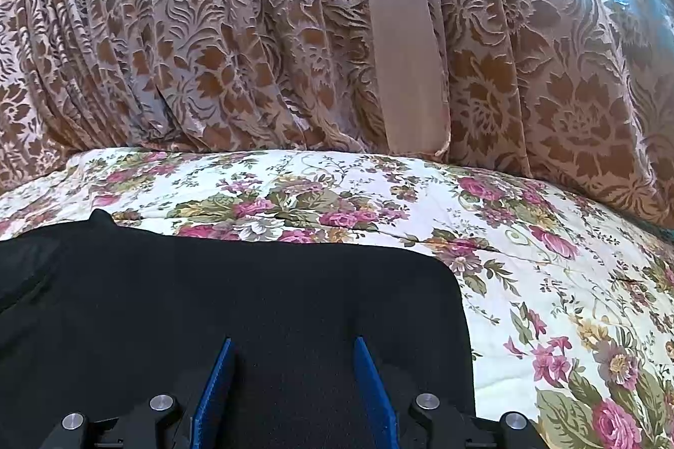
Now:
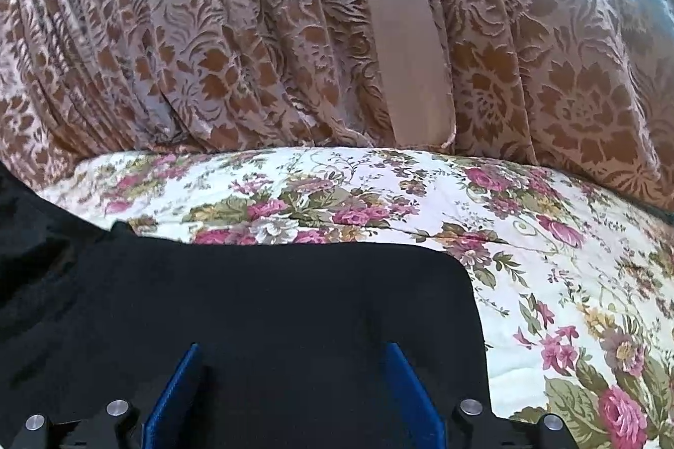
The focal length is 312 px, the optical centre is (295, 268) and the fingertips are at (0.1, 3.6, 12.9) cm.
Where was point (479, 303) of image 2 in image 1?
[467, 310]
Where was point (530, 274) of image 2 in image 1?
[521, 283]
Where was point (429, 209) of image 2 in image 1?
[419, 215]
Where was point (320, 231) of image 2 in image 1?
[306, 231]
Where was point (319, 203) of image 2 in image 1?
[307, 204]
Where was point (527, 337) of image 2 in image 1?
[518, 347]
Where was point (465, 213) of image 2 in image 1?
[456, 220]
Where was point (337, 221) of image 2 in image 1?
[323, 222]
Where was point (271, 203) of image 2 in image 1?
[258, 202]
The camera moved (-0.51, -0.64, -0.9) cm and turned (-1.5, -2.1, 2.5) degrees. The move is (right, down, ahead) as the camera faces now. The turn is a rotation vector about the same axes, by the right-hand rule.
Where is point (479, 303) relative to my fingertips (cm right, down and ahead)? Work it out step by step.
Match in image 1: (467, 310)
Lens distortion: too large to triangulate
Depth by eye: about 19.2 cm
Right of the camera: about 13.0 cm
Down from the camera: about 2.5 cm
Offset = (right, down, depth) - fingertips = (13.0, 2.5, 19.2) - (0.1, 3.6, 12.9) = (12.9, -1.1, 6.3) cm
Between the fingers? no
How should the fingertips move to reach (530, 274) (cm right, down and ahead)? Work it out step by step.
Match in image 1: (521, 283)
Lens distortion: too large to triangulate
Depth by eye: about 20.8 cm
Right of the camera: about 19.7 cm
Down from the camera: about 0.5 cm
Offset = (right, down, depth) - fingertips = (19.7, 0.5, 20.8) - (0.1, 3.6, 12.9) = (19.6, -3.1, 7.9) cm
Between the fingers? no
